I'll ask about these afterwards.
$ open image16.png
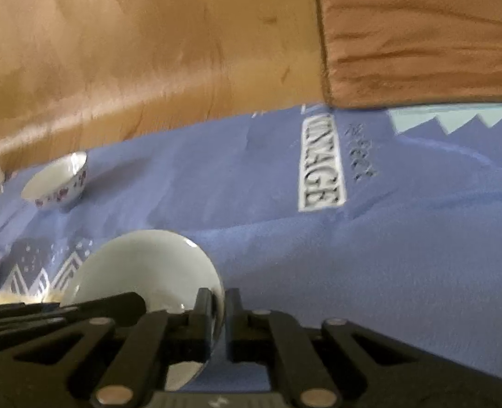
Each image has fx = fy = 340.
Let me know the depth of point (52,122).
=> about 0.550 meters
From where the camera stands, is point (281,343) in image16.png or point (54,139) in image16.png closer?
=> point (281,343) in image16.png
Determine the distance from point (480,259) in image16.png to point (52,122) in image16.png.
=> about 0.654 meters
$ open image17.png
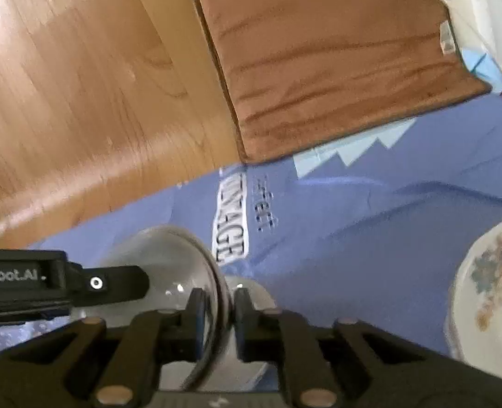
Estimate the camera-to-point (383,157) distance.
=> about 0.332 meters
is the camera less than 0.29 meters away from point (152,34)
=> no
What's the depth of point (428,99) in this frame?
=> about 0.392 meters
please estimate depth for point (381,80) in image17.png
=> about 0.453 meters
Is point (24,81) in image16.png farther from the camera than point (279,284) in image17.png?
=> yes
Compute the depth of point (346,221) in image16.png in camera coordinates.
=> about 0.228 meters
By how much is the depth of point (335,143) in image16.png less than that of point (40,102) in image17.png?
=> 0.151 meters
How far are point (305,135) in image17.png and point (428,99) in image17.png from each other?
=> about 0.175 meters
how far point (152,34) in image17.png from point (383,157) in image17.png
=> about 0.348 meters
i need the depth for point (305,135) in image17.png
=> about 0.446 meters
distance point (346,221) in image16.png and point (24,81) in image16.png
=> about 0.600 meters
